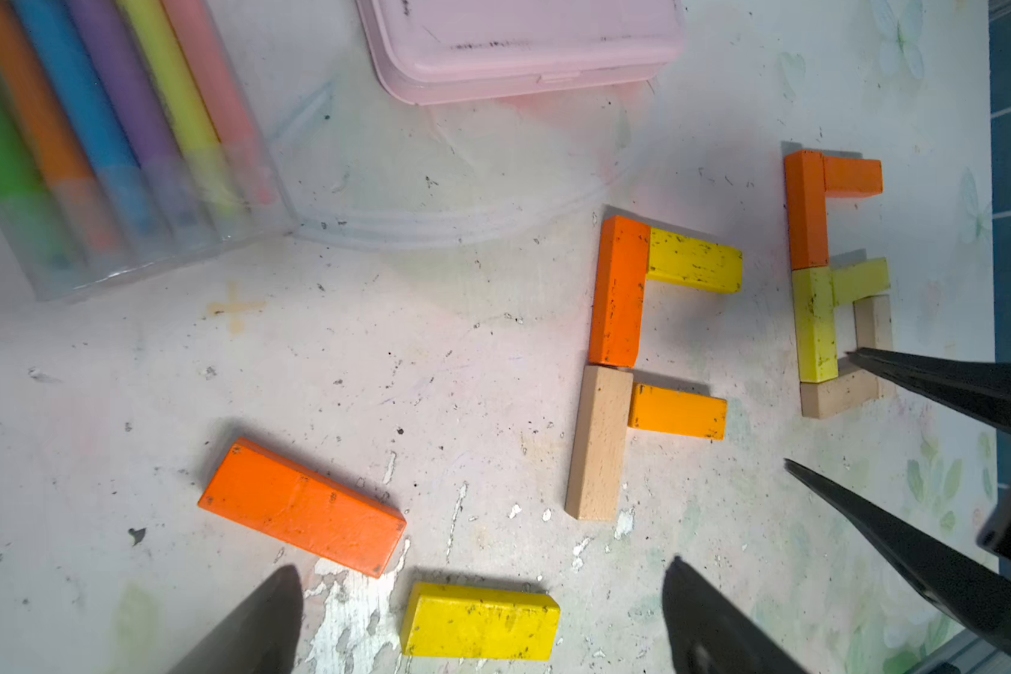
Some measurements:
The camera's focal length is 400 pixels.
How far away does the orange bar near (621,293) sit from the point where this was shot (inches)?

Around 10.0 in.

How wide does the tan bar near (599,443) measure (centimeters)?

Around 3.4 cm.

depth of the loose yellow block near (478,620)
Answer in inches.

Around 8.6 in.

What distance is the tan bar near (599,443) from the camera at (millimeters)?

Around 248 mm.

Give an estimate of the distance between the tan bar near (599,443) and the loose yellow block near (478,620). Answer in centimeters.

Around 11.5 cm.

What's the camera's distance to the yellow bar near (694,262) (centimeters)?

Around 27.7 cm.

